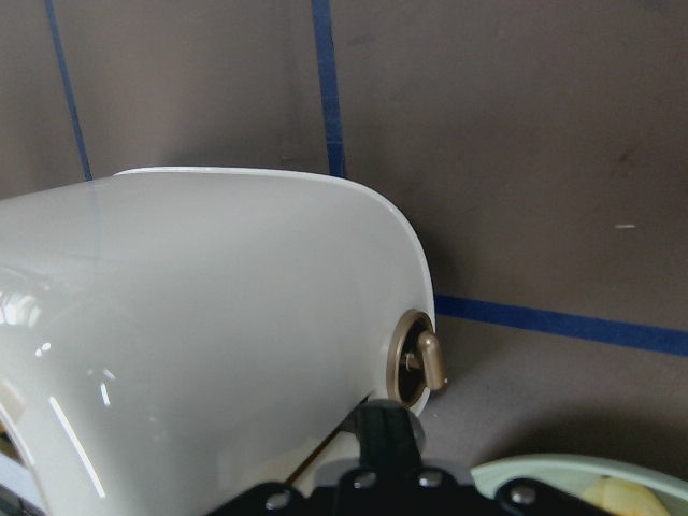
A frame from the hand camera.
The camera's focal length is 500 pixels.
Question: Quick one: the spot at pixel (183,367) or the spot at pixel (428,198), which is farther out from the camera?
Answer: the spot at pixel (428,198)

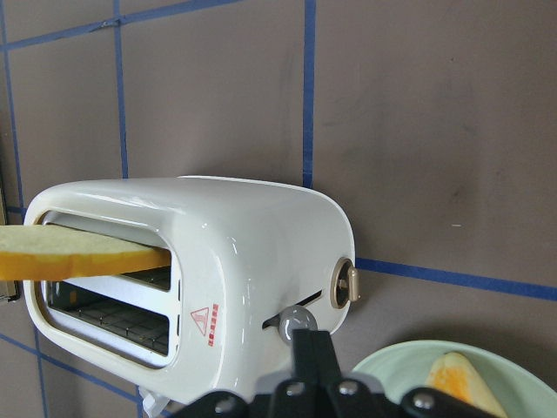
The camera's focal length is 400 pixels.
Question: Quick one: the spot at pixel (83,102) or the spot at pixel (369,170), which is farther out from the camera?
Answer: the spot at pixel (83,102)

